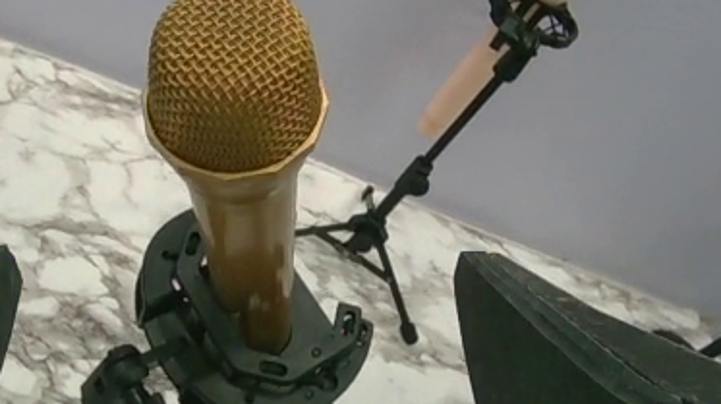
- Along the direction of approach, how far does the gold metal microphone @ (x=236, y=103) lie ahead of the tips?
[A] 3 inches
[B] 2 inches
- [B] 2 inches
